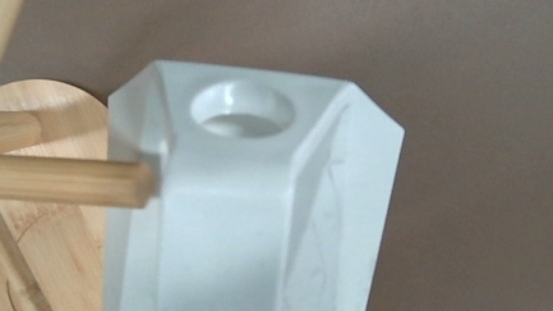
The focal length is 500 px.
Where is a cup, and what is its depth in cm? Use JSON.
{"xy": [256, 275], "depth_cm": 9.4}
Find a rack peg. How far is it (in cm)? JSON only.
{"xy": [0, 177], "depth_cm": 9.6}
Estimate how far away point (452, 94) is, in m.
0.42
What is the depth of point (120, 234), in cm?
10.4
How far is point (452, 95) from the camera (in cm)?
42.3
